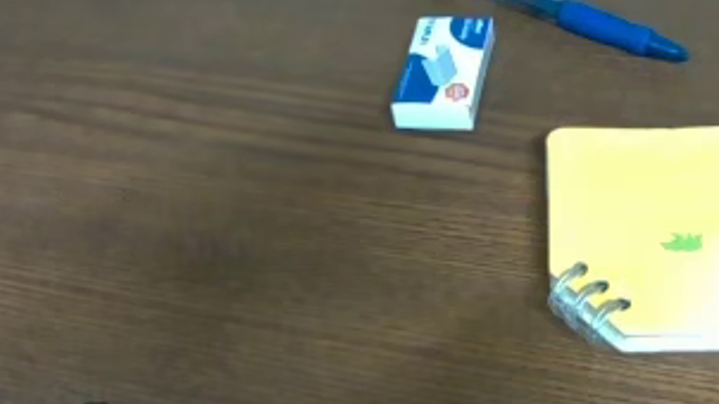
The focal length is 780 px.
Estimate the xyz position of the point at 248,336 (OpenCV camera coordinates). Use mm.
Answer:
(-33, 42, 258)

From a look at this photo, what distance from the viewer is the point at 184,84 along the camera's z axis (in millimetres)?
343

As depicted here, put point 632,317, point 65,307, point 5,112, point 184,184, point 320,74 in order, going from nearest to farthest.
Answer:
point 632,317 < point 65,307 < point 184,184 < point 320,74 < point 5,112

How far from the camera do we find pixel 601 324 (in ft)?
0.72

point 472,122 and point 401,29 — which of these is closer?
point 472,122

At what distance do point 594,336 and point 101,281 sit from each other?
168 mm

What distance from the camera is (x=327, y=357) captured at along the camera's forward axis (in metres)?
0.25

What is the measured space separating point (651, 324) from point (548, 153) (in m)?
0.07

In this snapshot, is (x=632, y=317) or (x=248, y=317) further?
(x=248, y=317)

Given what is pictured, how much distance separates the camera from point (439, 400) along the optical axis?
22.9 cm

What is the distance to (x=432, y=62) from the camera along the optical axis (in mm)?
295

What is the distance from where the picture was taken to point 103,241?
0.976 feet

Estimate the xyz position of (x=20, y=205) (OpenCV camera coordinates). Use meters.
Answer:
(-0.124, 0.001, 0.318)

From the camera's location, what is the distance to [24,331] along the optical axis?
0.918 ft

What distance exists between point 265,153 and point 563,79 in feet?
0.39

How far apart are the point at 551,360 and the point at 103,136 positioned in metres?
0.20

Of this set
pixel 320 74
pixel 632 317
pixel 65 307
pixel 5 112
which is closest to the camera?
pixel 632 317

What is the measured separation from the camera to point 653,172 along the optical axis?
24.4 centimetres

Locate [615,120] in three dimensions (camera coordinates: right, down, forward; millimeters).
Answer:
(96, -31, 278)

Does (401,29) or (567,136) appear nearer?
(567,136)

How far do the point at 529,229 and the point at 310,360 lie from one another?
0.08m

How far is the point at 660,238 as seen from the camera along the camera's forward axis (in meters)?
0.23
